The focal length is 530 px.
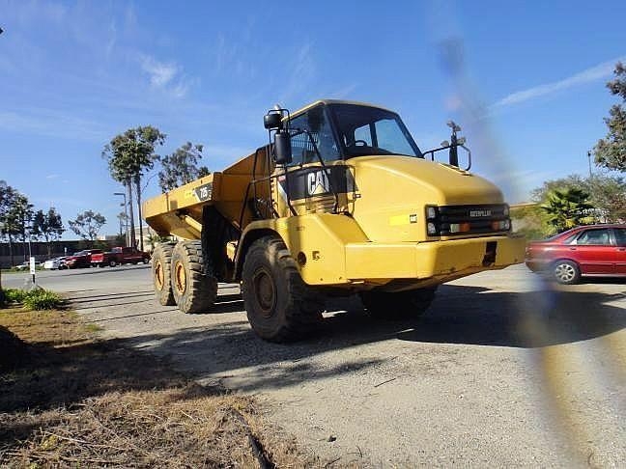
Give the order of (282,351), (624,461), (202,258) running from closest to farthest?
(624,461) < (282,351) < (202,258)

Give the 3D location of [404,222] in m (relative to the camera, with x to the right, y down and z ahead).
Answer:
(0.94, -0.12, 5.43)

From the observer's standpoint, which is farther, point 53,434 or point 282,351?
point 282,351

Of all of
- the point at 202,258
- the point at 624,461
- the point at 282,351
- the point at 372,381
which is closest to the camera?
the point at 624,461

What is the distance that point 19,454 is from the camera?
3.43 m

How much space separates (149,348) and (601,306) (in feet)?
22.6

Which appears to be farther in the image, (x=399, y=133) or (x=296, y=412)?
(x=399, y=133)

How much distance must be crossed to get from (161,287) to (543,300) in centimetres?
765

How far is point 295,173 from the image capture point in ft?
22.3

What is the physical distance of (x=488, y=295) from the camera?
10133 millimetres

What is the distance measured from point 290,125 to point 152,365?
3.50m

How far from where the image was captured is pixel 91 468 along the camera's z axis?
3244 millimetres

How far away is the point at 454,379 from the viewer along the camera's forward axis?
4840mm

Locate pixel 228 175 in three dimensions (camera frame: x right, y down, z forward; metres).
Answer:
(-1.37, -0.97, 8.60)

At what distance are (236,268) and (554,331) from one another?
430 centimetres

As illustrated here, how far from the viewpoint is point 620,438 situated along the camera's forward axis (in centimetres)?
339

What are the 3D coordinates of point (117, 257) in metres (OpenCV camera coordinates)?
(-17.10, 1.98, 46.22)

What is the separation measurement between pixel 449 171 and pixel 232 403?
3.48 metres

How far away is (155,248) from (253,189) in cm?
454

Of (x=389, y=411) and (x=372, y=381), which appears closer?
(x=389, y=411)

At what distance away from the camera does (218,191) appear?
855 centimetres

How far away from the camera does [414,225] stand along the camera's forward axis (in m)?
5.32

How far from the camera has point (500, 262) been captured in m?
5.56
